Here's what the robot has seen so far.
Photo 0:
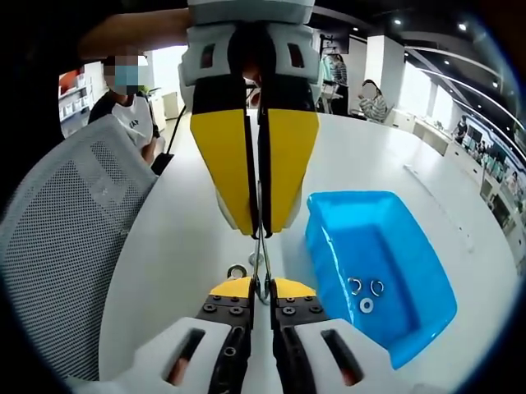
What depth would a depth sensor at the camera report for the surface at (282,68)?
2.5 in
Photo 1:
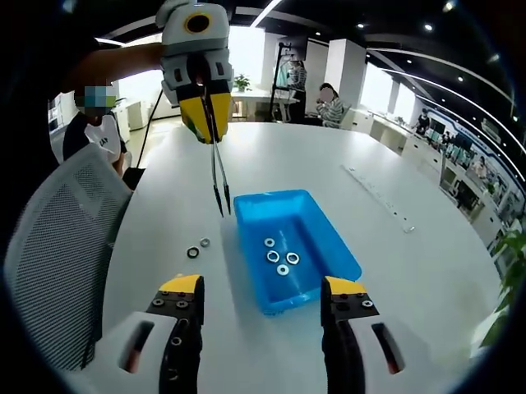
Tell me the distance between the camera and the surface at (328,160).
20.4 in
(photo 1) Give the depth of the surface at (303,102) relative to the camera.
86.6 in
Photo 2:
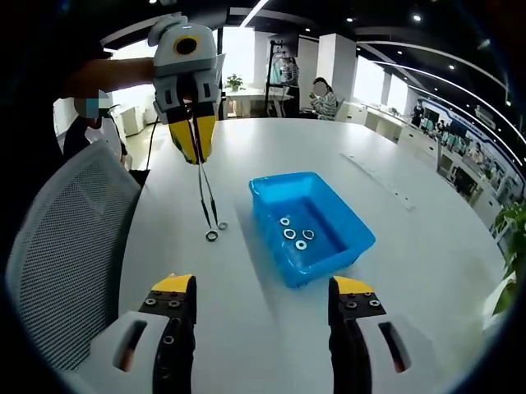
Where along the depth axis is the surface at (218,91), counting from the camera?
6.7 in
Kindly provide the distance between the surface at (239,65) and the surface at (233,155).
148.1 in
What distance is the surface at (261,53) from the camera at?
112.2 in
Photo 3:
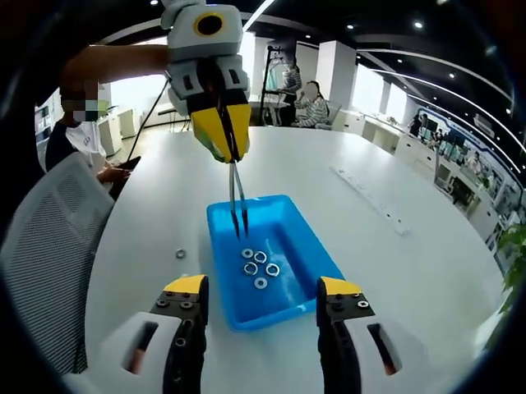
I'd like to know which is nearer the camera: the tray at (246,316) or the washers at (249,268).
the tray
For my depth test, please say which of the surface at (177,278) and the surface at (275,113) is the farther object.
the surface at (275,113)
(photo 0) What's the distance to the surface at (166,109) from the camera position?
120.8 in
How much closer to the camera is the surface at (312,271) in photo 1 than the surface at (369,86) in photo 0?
50.9 in
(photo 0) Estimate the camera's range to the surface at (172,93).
113.8 in
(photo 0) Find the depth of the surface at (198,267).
6.1 in
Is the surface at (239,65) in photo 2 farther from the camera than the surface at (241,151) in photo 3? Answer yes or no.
yes
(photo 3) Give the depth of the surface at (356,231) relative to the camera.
11.3 in
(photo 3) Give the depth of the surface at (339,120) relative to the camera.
128.5 in
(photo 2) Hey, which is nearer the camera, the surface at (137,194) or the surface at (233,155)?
the surface at (137,194)
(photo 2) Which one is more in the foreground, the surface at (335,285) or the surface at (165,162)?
the surface at (335,285)
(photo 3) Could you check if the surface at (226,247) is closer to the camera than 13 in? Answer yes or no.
yes
